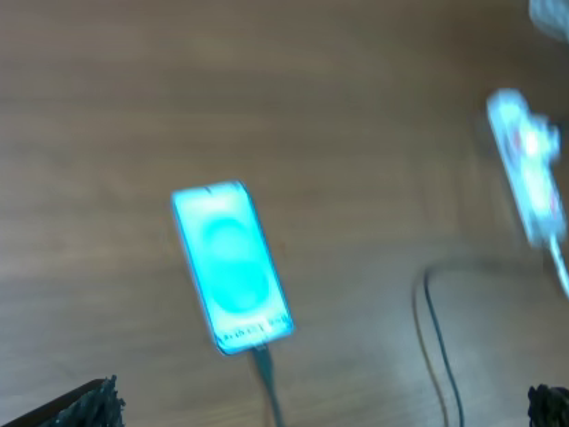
State the lateral offset of the phone with respect to the gripper tips.
Should be 9.1 cm to the left.
Give the along-axis distance from the fingertip plane to the phone.
Looks like 27.3 cm.
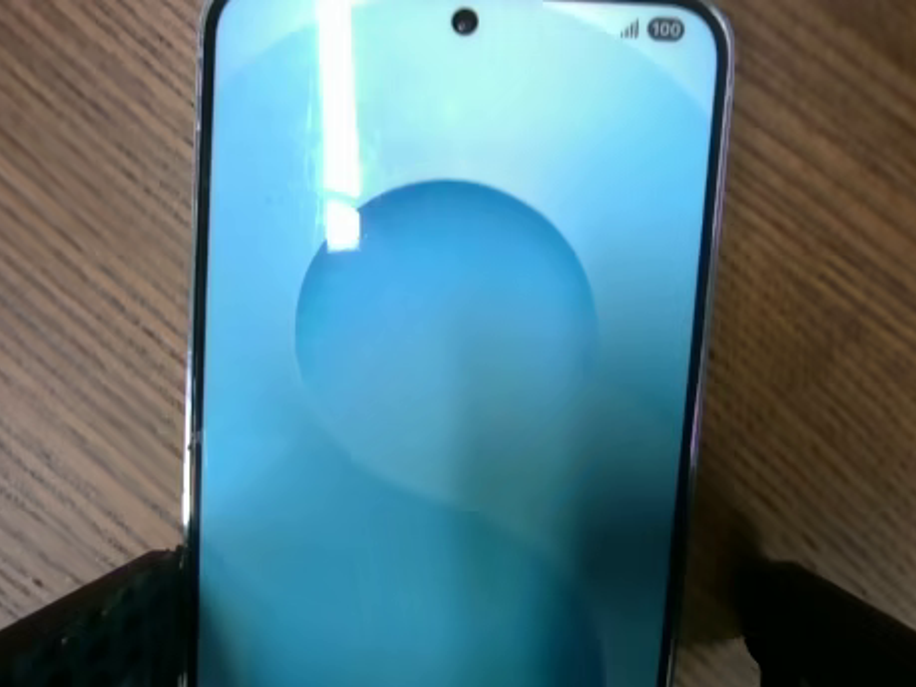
State the lateral offset of the phone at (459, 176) with respect to the gripper tips.
Should be 0.2 cm to the left.
Give the along-axis distance from the fingertip plane to the phone.
Looks like 2.0 cm.
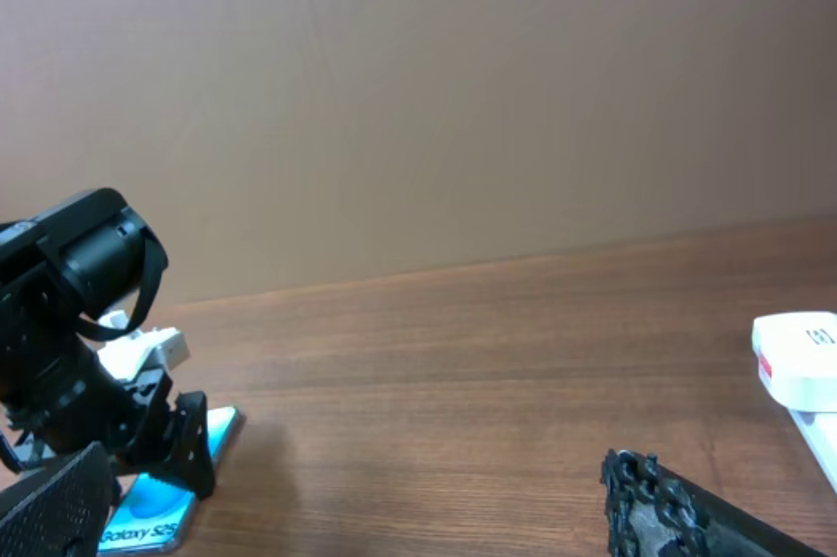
State the lateral offset of the phone with respect to the gripper tips.
Should be 14.8 cm to the left.
Give the along-axis distance from the fingertip plane to the phone.
Looks like 18.6 cm.
